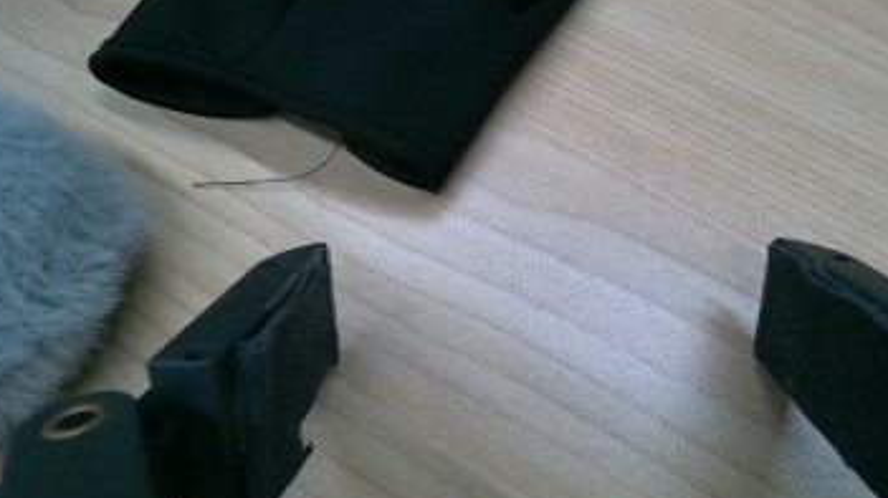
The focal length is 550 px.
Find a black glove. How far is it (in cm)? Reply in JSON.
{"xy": [363, 29], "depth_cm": 12.5}
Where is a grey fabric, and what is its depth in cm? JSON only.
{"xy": [54, 216], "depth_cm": 9.1}
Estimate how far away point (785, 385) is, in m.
0.092
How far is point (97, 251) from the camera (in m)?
0.094
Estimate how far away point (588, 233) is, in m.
0.116
